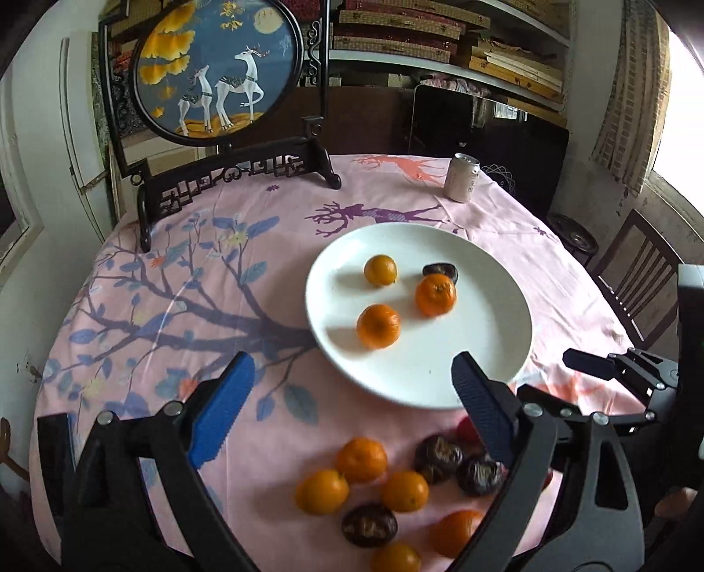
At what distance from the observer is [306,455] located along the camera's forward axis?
18.6 centimetres

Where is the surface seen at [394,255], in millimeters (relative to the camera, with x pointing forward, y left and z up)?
(350, -55, 31)

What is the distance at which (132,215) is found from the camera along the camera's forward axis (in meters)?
0.415

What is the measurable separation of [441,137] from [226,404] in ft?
4.169

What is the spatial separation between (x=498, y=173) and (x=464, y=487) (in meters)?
1.371

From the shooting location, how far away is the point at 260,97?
37.9 cm

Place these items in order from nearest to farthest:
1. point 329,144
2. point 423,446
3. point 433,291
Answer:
point 423,446, point 433,291, point 329,144

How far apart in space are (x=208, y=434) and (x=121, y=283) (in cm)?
38.7

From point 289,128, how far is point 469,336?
1.094 meters

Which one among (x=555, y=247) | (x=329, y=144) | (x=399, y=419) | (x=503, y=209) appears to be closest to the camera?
(x=399, y=419)

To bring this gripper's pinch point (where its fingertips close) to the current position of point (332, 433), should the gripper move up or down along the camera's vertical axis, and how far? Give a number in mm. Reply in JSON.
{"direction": "down", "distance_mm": 95}

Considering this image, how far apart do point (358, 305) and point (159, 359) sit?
23.3 cm

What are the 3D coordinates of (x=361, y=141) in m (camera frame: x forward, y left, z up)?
(1.079, -0.041, 0.602)

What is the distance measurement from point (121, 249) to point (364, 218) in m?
0.437

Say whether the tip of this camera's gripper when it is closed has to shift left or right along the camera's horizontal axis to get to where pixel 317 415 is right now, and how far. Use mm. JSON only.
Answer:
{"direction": "left", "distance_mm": 30}

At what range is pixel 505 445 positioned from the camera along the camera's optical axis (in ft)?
0.200

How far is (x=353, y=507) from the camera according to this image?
0.508ft

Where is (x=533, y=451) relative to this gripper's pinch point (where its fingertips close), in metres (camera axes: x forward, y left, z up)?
(-0.082, -0.048, -0.011)

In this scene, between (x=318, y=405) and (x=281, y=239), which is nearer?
(x=318, y=405)

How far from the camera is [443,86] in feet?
3.220

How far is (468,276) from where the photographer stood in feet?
1.099

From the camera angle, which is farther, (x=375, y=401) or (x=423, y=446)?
(x=375, y=401)

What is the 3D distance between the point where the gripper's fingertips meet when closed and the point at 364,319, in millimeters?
114

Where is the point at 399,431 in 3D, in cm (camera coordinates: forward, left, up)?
(20.5, -4.1, -13.1)

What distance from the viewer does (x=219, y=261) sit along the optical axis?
1.116 feet

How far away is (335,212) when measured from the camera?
43.5cm
